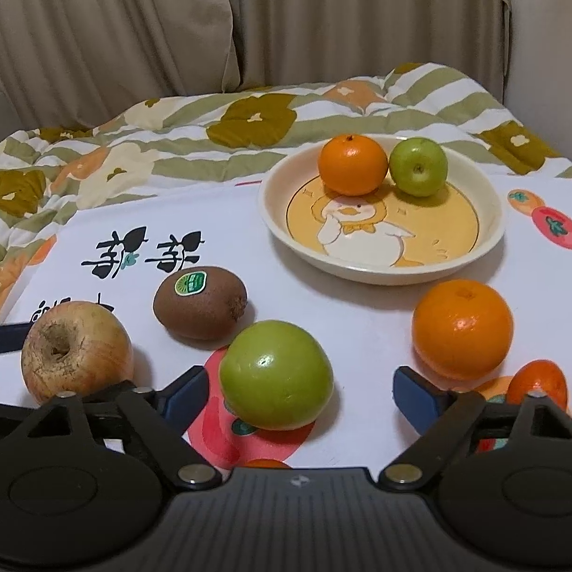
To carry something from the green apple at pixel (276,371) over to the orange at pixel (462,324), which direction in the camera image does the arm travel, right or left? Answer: right
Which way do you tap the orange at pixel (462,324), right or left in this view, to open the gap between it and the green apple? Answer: right
